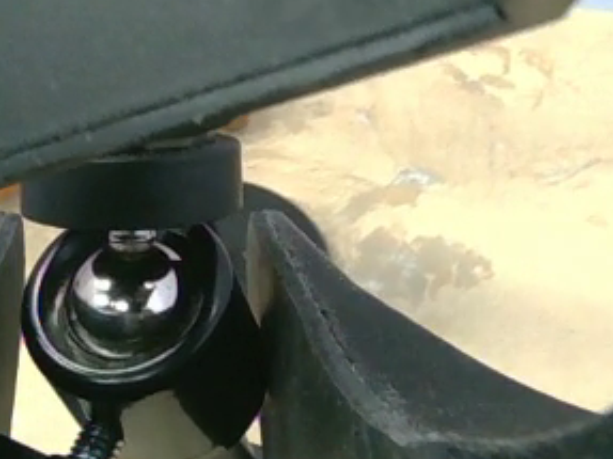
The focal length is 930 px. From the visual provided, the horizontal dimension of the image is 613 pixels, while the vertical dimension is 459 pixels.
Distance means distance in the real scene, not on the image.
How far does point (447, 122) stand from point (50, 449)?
257 mm

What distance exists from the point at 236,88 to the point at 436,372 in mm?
32

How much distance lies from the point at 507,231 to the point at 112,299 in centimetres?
36.7

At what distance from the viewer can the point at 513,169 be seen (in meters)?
0.480

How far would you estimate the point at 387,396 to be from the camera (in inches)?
3.14

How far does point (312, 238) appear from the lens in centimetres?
45.1

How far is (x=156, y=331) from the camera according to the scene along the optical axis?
0.366 ft

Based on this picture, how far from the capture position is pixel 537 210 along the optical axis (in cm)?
46.6

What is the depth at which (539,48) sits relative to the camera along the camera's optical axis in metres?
0.527

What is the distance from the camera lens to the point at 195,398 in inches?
4.57

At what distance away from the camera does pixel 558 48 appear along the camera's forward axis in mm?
526

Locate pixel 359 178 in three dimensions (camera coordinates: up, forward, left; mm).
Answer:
(27, 483, -26)

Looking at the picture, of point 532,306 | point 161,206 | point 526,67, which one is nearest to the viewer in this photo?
point 161,206

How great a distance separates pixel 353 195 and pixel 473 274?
2.75 inches

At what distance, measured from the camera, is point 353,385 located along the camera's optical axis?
83mm

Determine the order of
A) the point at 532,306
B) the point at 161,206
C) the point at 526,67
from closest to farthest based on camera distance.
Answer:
the point at 161,206, the point at 532,306, the point at 526,67

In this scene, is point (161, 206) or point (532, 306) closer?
point (161, 206)

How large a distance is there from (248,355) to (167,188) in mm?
26

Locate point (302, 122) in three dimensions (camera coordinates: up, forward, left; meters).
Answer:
(0.058, 0.506, 0.003)

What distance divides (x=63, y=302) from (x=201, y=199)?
0.021m

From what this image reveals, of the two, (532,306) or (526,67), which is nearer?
(532,306)

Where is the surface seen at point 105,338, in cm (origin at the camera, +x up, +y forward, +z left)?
(-1.3, 11.1, 2.4)
